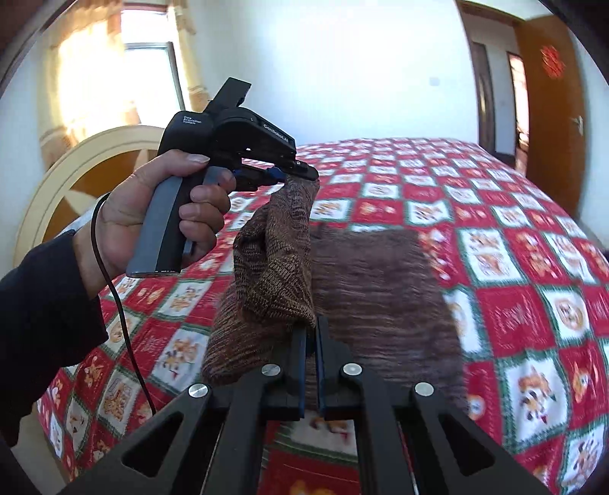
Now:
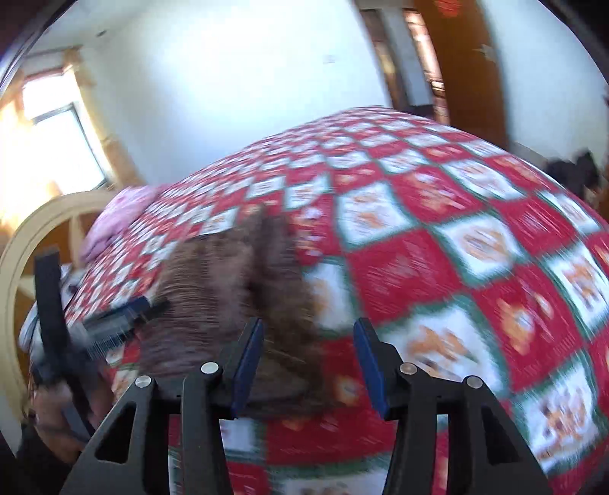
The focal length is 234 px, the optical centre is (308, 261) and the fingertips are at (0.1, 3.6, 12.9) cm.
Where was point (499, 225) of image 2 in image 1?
[580, 304]
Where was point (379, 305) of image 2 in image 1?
[501, 341]
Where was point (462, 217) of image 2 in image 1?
[558, 288]
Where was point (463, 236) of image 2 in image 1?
[558, 304]
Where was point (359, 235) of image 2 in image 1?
[483, 274]
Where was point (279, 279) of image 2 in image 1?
[425, 293]
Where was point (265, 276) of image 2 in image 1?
[414, 285]
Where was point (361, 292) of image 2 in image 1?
[489, 326]
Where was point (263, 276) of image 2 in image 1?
[410, 285]
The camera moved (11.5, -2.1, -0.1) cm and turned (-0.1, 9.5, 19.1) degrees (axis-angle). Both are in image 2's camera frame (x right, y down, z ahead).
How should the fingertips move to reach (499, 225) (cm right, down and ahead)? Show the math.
Same point in image 1: (580, 304)
Lens distortion: too large to triangulate
Estimated depth ≈ 19.1 cm
Right of the camera ≈ 21.1 cm
Down from the camera ≈ -3.9 cm
From the fingertips = (right, down, depth) - fingertips = (21.1, -3.9, 19.1) - (0.1, 3.6, 12.9) = (21.0, -7.5, 6.2) cm
Is that point where the fingertips would close? no
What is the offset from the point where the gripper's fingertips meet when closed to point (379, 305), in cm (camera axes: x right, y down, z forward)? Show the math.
Same point in image 1: (501, 341)
Lens distortion: too large to triangulate
Estimated depth ≈ 19.0 cm
Right of the camera ≈ 6.0 cm
Down from the camera ≈ 3.7 cm
From the fingertips = (right, down, depth) - fingertips = (6.0, 3.7, 19.0) - (0.1, 3.6, 12.9) = (5.9, 0.1, 6.1) cm
Is that point where the fingertips would close? no
